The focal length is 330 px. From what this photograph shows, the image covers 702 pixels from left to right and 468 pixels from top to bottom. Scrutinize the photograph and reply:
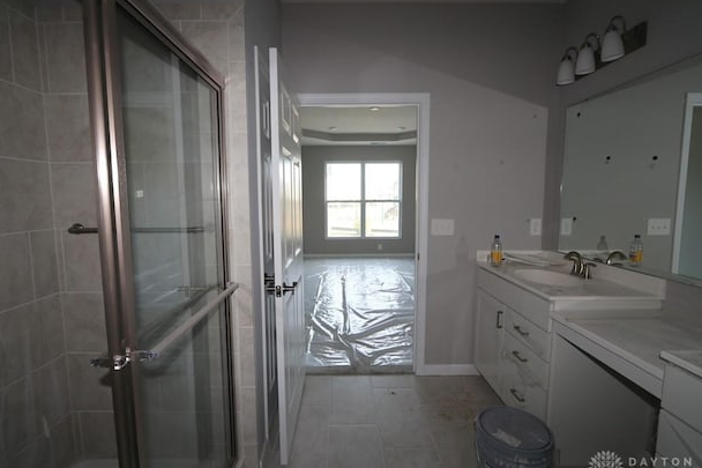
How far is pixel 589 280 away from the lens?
6.66ft

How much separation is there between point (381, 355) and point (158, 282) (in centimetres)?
213

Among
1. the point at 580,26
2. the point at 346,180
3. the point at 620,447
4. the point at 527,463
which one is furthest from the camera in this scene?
the point at 346,180

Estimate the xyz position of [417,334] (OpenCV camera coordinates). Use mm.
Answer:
(522, 794, 2592)

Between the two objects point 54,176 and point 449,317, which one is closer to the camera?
point 54,176

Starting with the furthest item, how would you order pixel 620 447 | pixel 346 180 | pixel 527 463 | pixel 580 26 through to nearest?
pixel 346 180, pixel 580 26, pixel 620 447, pixel 527 463

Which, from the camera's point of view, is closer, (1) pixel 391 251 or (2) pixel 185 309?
(2) pixel 185 309

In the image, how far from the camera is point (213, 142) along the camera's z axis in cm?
144

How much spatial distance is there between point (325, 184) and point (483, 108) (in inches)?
213

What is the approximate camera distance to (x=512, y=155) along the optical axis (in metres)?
2.48

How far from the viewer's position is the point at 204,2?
1357mm

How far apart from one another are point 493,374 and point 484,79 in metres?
2.10

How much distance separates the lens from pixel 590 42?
2148mm

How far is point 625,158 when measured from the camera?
75.2 inches

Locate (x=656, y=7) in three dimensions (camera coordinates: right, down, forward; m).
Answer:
(1.57, -1.16, 1.71)

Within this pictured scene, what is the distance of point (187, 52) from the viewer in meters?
1.16

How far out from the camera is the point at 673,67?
5.31ft

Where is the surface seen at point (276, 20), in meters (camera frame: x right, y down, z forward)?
(-0.49, -1.40, 2.14)

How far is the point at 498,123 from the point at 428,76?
62 cm

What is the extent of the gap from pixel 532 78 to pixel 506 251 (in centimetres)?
129

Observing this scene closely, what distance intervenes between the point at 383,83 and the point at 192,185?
5.36 ft

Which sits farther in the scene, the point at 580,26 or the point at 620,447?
the point at 580,26

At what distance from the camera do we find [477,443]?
1.48 m
